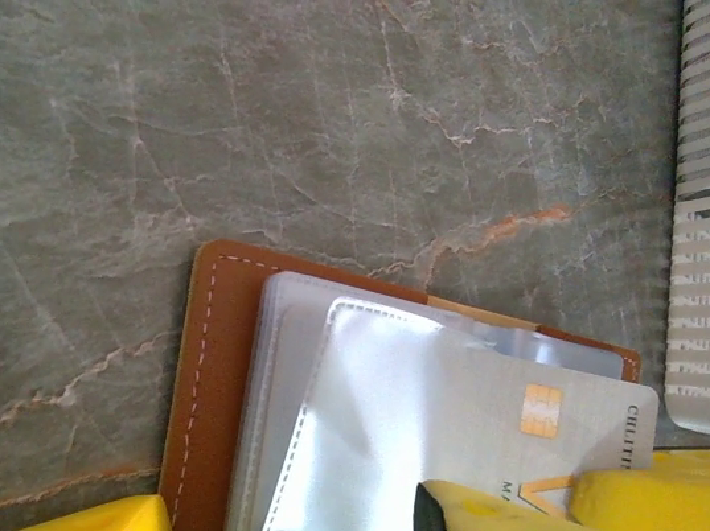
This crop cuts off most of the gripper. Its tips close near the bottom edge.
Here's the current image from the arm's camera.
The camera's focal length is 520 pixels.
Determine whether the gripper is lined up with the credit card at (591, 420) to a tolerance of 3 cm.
No
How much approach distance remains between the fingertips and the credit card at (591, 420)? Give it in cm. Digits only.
2.5
